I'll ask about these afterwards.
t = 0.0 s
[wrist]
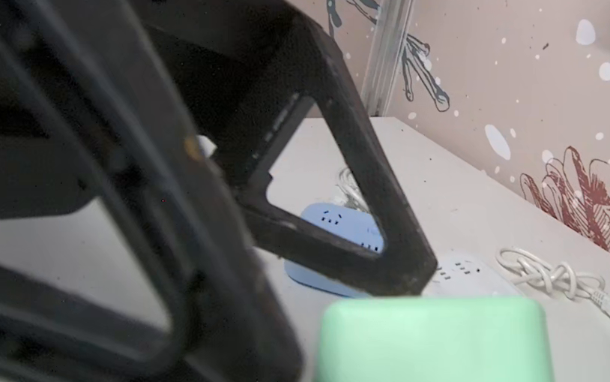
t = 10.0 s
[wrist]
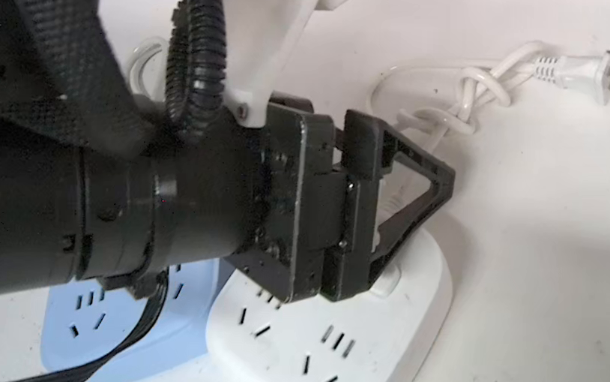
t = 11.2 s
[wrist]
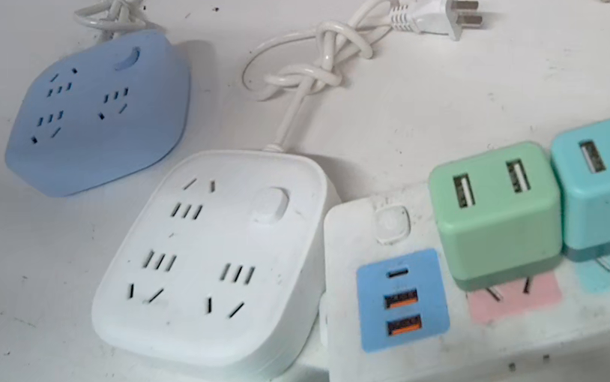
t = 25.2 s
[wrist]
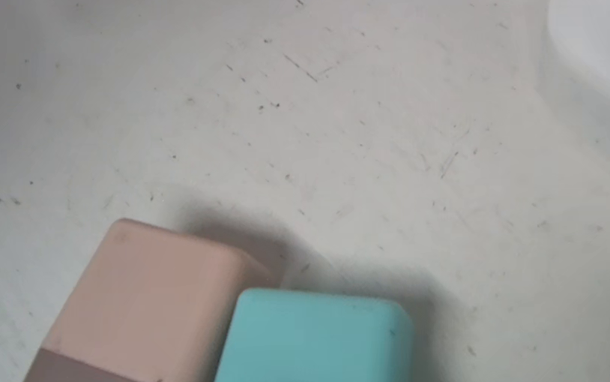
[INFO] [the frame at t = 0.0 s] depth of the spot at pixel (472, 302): 8.4 centimeters
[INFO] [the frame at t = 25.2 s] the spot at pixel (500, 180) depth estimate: 13.9 centimeters
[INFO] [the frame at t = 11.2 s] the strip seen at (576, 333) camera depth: 16.0 centimeters
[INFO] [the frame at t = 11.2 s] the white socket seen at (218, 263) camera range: 24.2 centimeters
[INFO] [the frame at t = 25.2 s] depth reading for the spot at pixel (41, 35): 22.5 centimeters
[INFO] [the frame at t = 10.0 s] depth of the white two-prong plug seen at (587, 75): 26.2 centimeters
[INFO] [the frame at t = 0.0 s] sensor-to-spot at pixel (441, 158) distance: 77.3 centimeters
